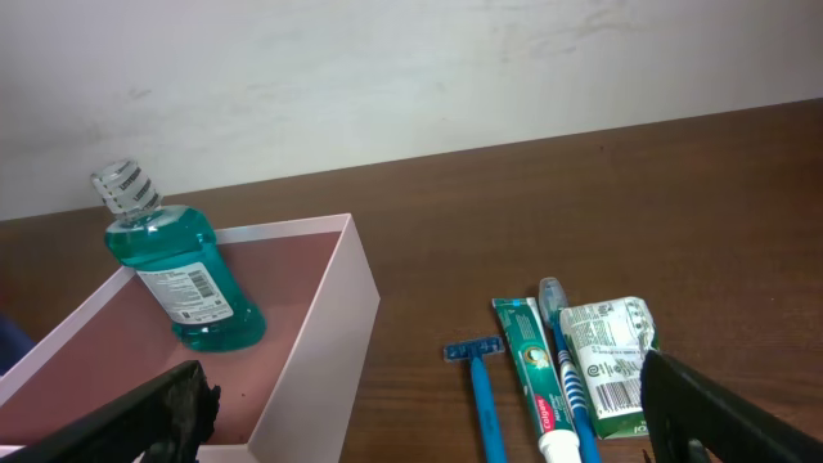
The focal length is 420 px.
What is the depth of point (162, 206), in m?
0.30
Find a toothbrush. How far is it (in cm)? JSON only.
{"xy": [553, 296], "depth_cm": 30.7}
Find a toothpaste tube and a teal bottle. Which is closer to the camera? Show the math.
Toothpaste tube: pixel (558, 443), depth ≈ 21.9 cm
Teal bottle: pixel (161, 239), depth ≈ 29.2 cm
Comparison: 21.9 < 29.2
Answer: toothpaste tube
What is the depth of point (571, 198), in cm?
45.0
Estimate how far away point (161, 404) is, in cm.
7.5
